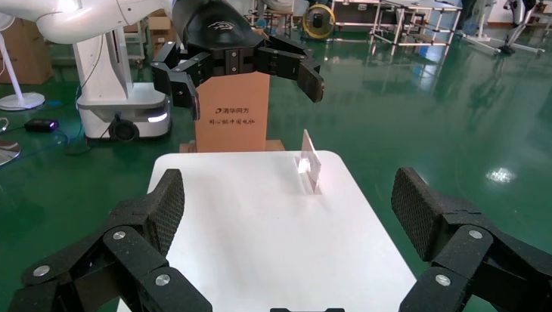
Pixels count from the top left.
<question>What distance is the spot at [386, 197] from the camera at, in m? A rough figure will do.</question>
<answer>1.7 metres.</answer>
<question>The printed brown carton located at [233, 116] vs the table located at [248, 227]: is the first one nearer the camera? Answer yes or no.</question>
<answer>No.</answer>
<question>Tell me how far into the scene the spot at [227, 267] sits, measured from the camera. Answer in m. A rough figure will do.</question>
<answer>0.7 metres.</answer>
